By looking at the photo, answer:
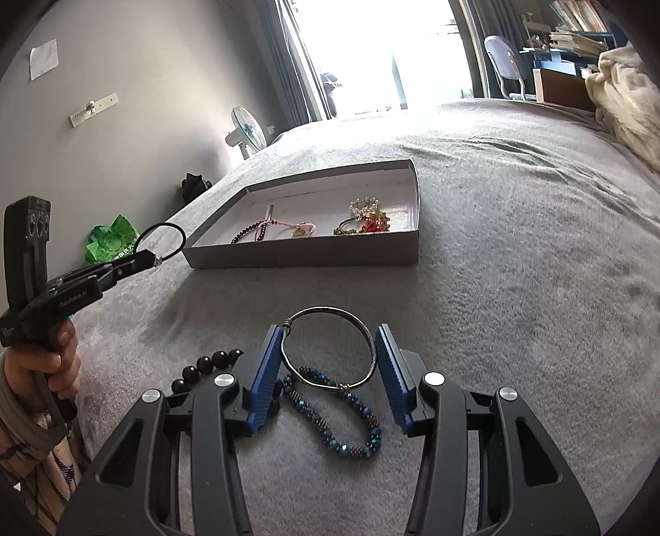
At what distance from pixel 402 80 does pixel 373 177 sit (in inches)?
99.67

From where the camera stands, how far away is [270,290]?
9.45 inches

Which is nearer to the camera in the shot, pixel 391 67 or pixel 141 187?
pixel 141 187

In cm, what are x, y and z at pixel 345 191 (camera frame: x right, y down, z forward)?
(2.7, -11.9, 37.0)

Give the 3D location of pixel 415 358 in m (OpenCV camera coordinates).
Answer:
(0.034, 0.034, 0.090)

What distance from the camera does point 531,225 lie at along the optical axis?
200 mm

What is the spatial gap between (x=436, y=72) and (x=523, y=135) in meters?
2.240

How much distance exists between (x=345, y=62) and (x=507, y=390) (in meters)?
3.261

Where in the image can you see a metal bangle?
(328, 346)

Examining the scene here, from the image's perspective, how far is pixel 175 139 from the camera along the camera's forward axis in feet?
4.381

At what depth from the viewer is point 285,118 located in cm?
239.1

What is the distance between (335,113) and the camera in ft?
8.350

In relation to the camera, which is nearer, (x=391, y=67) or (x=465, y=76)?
(x=465, y=76)

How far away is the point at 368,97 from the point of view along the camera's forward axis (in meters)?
2.432

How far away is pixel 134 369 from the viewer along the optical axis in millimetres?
187

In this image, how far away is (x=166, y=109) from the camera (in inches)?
47.41

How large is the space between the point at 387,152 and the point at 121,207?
1460 millimetres

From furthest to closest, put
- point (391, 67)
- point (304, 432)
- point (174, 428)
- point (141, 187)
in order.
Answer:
point (391, 67)
point (141, 187)
point (304, 432)
point (174, 428)
